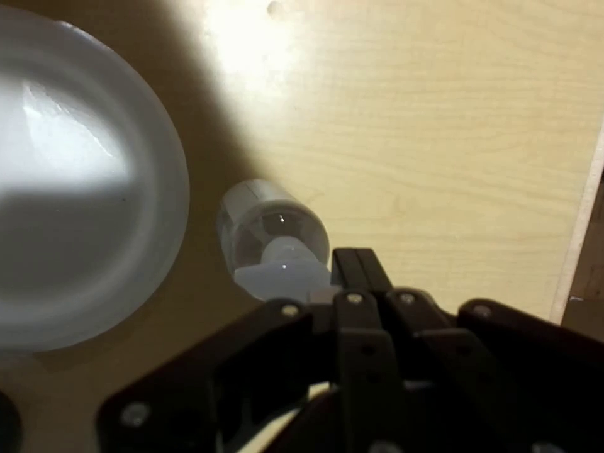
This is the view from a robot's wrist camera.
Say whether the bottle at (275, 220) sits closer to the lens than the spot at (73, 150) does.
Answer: yes
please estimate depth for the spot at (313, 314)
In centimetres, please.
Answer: 12.7 centimetres
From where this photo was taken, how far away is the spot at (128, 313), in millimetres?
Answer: 322 millimetres
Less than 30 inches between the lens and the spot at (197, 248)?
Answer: yes
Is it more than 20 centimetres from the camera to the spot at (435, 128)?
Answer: yes
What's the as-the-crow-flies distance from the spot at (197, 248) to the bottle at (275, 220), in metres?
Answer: 0.115 metres
